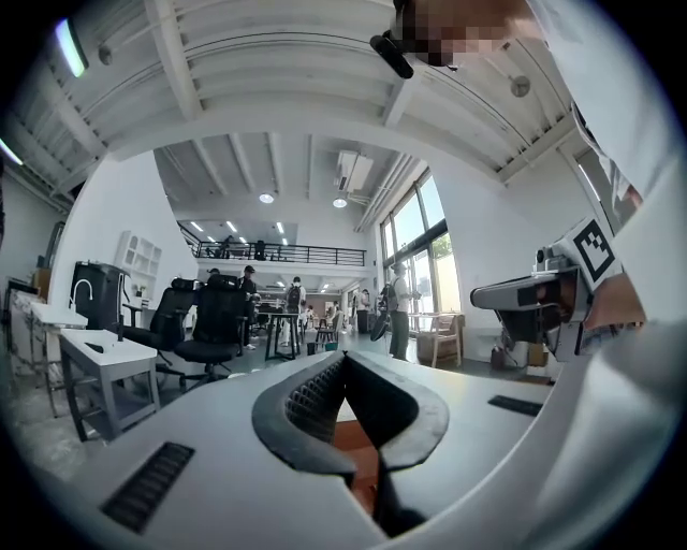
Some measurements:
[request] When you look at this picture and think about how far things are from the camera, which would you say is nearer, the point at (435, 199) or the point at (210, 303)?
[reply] The point at (210, 303)
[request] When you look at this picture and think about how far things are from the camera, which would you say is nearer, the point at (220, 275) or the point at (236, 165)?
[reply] The point at (220, 275)
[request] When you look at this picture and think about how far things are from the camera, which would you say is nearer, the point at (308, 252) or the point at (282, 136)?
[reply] The point at (282, 136)
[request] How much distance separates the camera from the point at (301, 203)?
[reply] Approx. 7.32 meters
